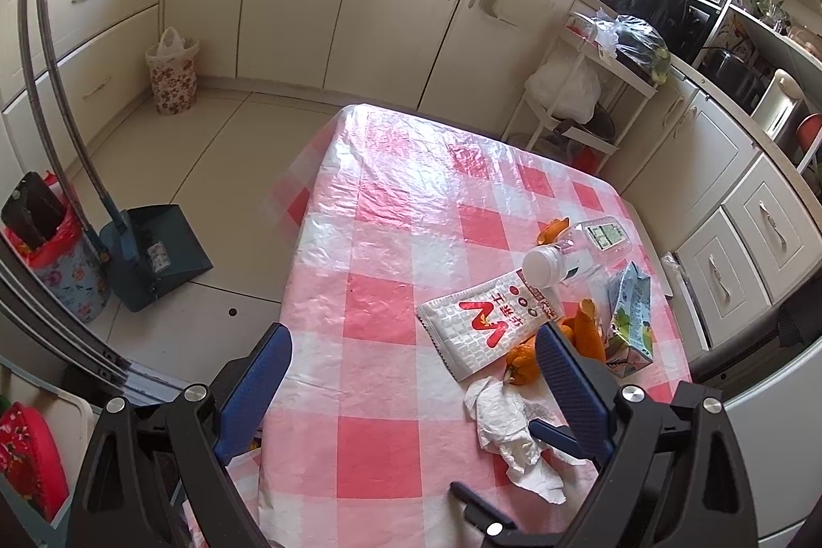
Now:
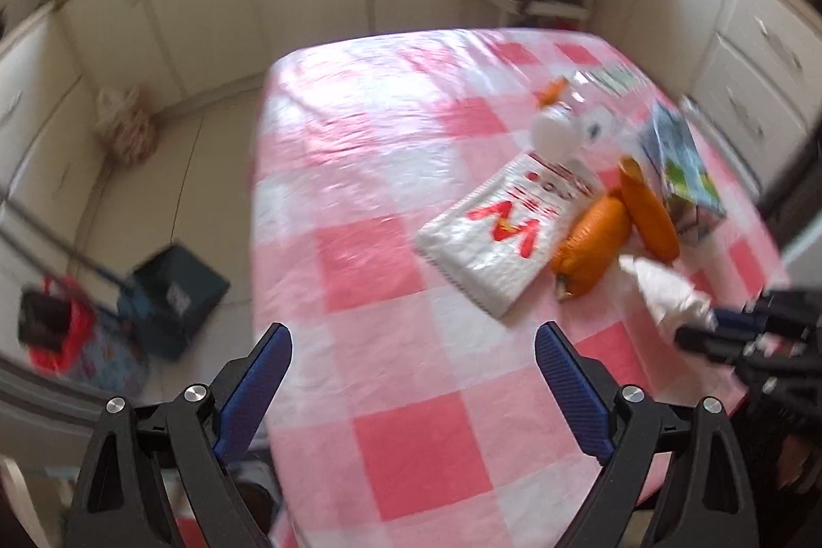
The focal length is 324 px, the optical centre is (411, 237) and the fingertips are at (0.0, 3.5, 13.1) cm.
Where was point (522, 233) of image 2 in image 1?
[493, 329]
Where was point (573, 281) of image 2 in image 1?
[518, 373]
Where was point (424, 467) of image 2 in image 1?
[377, 466]
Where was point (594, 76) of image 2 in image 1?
[589, 227]
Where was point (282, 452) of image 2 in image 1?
[275, 425]
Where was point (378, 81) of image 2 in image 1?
[425, 167]
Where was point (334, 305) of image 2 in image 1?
[348, 333]
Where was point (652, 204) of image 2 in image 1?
[593, 338]
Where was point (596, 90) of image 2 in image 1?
[585, 239]
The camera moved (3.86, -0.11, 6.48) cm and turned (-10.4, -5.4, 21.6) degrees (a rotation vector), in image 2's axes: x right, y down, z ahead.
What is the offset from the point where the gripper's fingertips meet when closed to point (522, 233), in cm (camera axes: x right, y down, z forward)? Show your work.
In image 1: (493, 329)
Lens distortion: too large to triangulate
Estimated depth ≈ 19.4 cm
Right of the camera ≈ 6.9 cm
Down from the camera ≈ -0.2 cm
Offset = (right, down, depth) − fingertips = (6.9, -0.2, 19.4) − (0.0, 3.5, 13.1) = (6.9, -3.7, 6.3) cm
Would the fingertips close on that exact spot? no
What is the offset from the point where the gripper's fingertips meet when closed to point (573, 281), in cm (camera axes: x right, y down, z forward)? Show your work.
In image 1: (518, 373)
Lens distortion: too large to triangulate
Estimated depth ≈ 17.1 cm
Right of the camera ≈ 9.5 cm
Down from the camera ≈ 2.6 cm
Offset = (right, down, depth) − fingertips = (9.5, 2.6, 17.1) − (0.0, 3.5, 13.1) = (9.5, -0.9, 4.0) cm
Would the fingertips close on that exact spot? no
